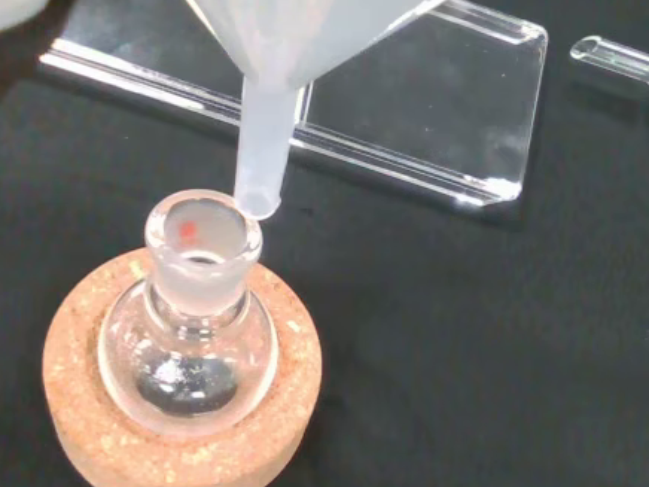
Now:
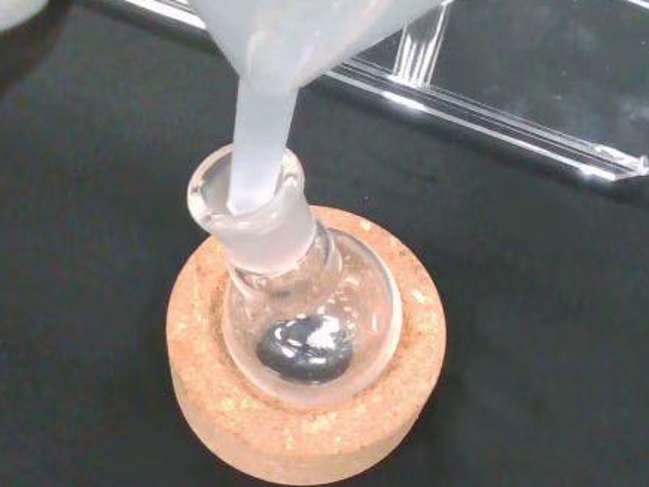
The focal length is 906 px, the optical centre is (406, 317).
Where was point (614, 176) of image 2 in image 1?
[480, 202]
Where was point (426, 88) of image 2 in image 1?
[302, 125]
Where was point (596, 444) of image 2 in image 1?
[473, 456]
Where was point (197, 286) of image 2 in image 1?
[72, 328]
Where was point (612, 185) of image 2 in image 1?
[479, 210]
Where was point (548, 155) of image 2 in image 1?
[419, 184]
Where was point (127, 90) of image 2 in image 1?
out of view
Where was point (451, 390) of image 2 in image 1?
[333, 414]
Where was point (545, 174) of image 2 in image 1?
[417, 203]
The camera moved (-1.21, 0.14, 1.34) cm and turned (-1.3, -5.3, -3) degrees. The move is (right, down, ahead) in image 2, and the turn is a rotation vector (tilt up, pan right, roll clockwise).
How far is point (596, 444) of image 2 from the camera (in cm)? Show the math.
In image 1: (473, 456)
Lens distortion: small
Without the rotation = (473, 456) rotated by (1.3, 5.3, 3) degrees = (551, 442)
Parallax in x = 551 − 596 = -45 px
Pixels from centre = 551 − 406 = 145 px
Depth = (focal length × move right − pixels from centre × move ahead) / parallax = (906 × (-1.21) − 145 × 1.34) / (-45) = (-1096.26 − 194.3) / (-45) = -1290.56 / (-45) = 28.7 cm
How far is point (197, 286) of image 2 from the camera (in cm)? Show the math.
In image 1: (72, 328)
Lens distortion: small
Without the rotation = (72, 328) rotated by (1.3, 5.3, 3) degrees = (165, 293)
Parallax in x = 165 − 197 = -32 px
Pixels from centre = 165 − 406 = -241 px
Depth = (focal length × move right − pixels from centre × move ahead) / parallax = (906 × (-1.21) − (-241) × 1.34) / (-32) = (-1096.26 − (-322.94)) / (-32) = -773.32 / (-32) = 24.2 cm
